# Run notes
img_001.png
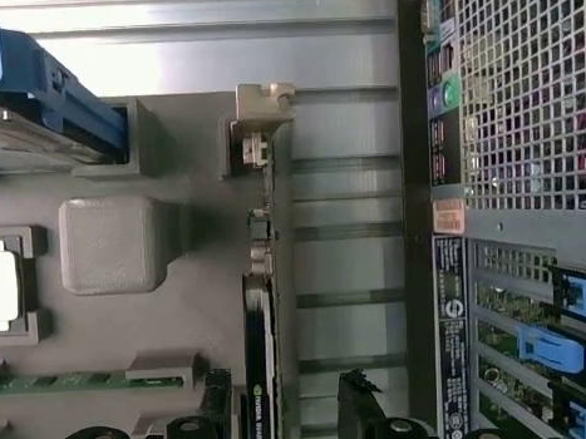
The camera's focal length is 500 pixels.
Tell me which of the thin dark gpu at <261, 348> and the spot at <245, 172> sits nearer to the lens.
The thin dark gpu at <261, 348>
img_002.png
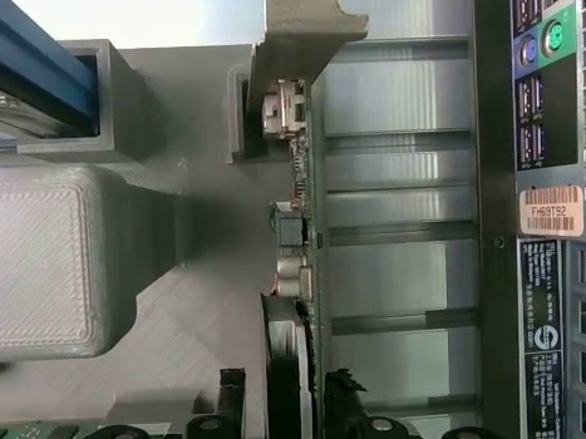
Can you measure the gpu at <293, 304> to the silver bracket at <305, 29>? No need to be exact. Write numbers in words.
Eight centimetres
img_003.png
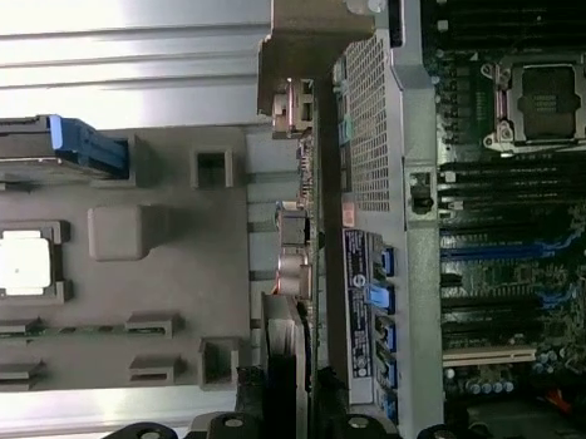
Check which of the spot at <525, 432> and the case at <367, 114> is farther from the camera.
The spot at <525, 432>
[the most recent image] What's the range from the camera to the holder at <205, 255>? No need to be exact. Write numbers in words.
Forty centimetres
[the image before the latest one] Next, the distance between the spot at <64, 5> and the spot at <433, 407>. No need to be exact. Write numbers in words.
Twenty-four centimetres
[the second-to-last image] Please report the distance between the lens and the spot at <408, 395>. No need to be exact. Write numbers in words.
Twenty-two centimetres
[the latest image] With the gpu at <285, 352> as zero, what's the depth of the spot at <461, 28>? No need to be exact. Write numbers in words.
Twenty-six centimetres
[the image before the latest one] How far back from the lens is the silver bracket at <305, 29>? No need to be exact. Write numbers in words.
Nine centimetres
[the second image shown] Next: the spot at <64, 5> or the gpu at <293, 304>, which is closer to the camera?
The gpu at <293, 304>
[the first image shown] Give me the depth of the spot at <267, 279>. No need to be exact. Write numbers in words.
Twenty-one centimetres
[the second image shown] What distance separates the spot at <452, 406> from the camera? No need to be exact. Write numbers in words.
Twenty-three centimetres
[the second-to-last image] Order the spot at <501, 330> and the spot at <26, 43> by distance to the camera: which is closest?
The spot at <26, 43>
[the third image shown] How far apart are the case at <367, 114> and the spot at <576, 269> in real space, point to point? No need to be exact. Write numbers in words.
Twenty-four centimetres
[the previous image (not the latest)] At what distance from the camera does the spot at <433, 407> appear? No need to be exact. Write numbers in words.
Twenty-three centimetres
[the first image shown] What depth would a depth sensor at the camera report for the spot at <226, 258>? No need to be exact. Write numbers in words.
Twenty-nine centimetres
